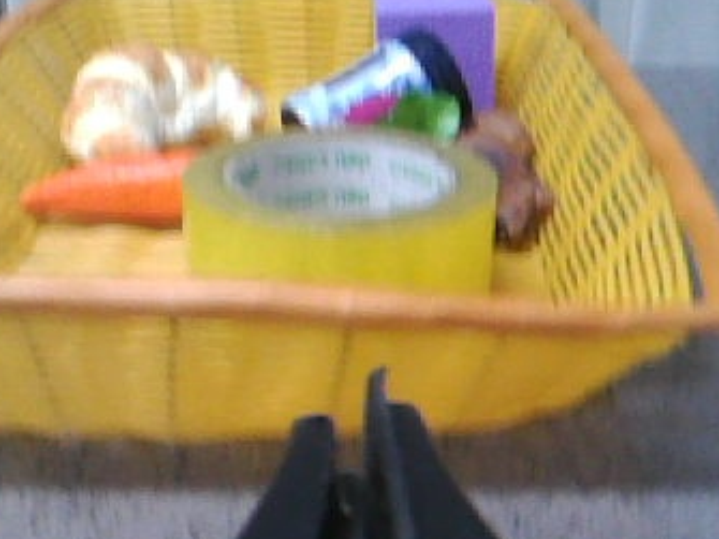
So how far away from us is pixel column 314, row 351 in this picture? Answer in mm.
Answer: 288
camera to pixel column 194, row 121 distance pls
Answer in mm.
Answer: 511
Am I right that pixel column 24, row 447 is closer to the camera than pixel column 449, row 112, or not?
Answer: yes
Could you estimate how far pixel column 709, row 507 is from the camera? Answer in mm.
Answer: 294
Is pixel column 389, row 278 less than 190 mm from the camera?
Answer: no
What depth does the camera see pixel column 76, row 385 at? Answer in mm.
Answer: 301
